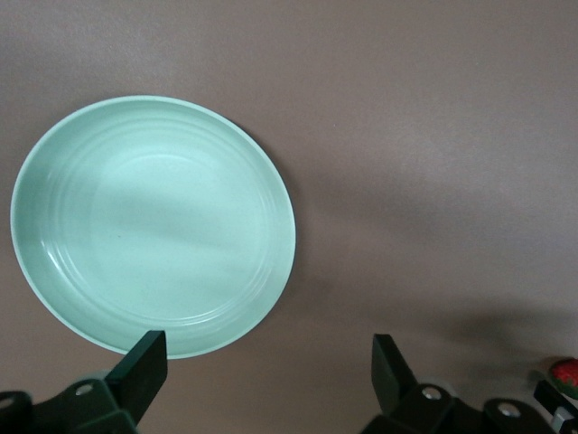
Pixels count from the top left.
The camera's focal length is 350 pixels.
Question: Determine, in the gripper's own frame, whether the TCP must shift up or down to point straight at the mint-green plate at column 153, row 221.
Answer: up

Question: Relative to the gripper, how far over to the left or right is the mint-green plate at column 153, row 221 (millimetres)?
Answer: left 97

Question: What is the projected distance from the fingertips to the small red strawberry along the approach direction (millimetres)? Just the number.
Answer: 164

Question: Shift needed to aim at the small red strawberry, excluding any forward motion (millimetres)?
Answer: right 272 and down 99

